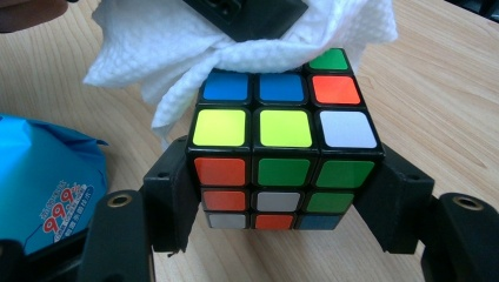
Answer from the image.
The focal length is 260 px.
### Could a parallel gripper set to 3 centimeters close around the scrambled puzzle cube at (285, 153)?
no

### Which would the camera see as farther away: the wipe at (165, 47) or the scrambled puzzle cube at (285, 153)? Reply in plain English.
Out of the wipe at (165, 47) and the scrambled puzzle cube at (285, 153), the one further from the camera is the wipe.

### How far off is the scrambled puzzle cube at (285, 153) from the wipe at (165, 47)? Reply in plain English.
The estimated distance from the scrambled puzzle cube at (285, 153) to the wipe at (165, 47) is 0.063 meters.

